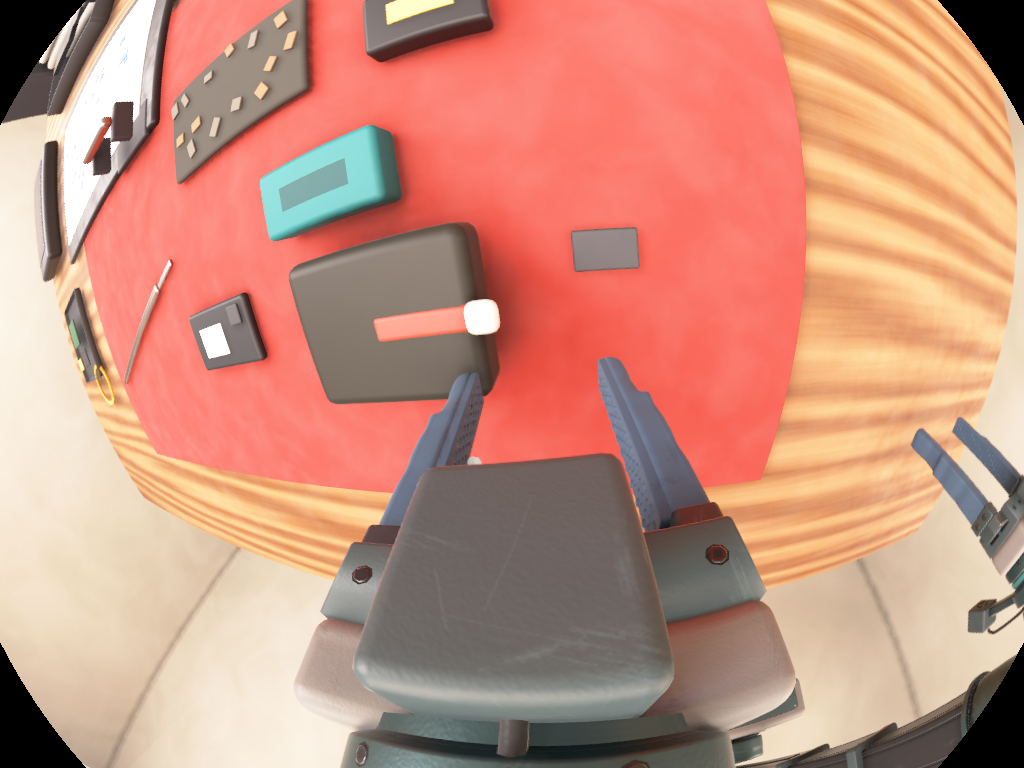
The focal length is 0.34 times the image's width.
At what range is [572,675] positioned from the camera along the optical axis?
2.2cm

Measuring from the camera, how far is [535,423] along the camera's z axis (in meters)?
0.240

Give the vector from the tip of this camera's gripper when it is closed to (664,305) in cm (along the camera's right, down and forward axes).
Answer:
(7.8, -4.5, 2.1)

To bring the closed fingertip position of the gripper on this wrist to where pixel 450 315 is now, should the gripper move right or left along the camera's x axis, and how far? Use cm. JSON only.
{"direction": "left", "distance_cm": 4.2}

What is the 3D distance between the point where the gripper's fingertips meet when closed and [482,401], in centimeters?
3.0

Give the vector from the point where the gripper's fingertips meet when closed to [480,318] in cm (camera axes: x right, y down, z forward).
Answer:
(-2.7, -2.7, -1.8)

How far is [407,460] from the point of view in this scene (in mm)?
276

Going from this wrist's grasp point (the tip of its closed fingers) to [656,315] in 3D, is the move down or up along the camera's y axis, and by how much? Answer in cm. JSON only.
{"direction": "up", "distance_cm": 4.0}

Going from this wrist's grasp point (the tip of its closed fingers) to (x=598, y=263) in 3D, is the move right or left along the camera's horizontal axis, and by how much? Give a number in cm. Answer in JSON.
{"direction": "right", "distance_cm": 3.5}

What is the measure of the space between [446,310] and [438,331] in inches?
0.45

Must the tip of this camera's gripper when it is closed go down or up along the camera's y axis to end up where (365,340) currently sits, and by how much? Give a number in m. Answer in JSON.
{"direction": "up", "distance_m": 0.021}

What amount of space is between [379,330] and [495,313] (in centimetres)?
6.1

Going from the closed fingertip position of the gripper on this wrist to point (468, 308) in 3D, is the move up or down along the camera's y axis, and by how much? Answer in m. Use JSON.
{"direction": "up", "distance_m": 0.032}

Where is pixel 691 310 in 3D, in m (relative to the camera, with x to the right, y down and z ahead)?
(0.109, -0.045, 0.188)

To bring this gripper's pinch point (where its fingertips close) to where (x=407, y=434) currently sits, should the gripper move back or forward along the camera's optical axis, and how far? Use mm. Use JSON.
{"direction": "forward", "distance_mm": 95}

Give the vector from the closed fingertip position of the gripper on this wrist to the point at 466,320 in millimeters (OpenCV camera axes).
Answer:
(-34, -27, -16)

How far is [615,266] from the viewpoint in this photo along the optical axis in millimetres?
181

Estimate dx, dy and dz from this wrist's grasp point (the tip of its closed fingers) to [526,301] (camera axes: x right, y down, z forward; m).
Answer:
(-0.005, -0.047, 0.033)

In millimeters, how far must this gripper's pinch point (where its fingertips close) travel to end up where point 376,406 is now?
148
